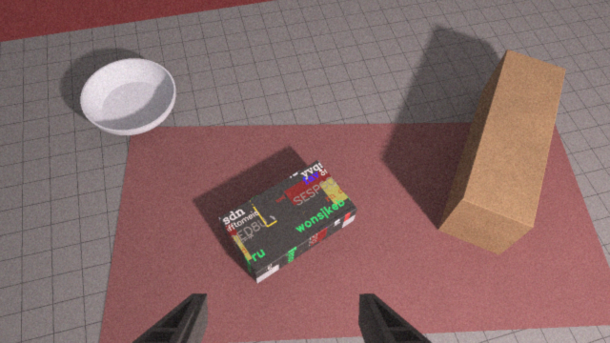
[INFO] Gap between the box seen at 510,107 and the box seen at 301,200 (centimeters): 8.3 centimetres
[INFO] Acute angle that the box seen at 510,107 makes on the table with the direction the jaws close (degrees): 66°
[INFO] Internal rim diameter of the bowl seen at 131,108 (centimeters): 9.2 centimetres
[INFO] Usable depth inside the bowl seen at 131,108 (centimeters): 2.2 centimetres
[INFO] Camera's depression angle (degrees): 61°
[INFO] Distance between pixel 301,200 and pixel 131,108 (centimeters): 21.7 centimetres
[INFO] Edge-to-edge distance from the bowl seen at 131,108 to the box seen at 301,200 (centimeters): 12.5 centimetres
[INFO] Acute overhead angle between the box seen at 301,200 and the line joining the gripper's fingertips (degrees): 34°
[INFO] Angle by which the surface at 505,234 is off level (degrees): 90°
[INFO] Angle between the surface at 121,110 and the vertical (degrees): 90°
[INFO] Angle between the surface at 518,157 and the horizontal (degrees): 0°
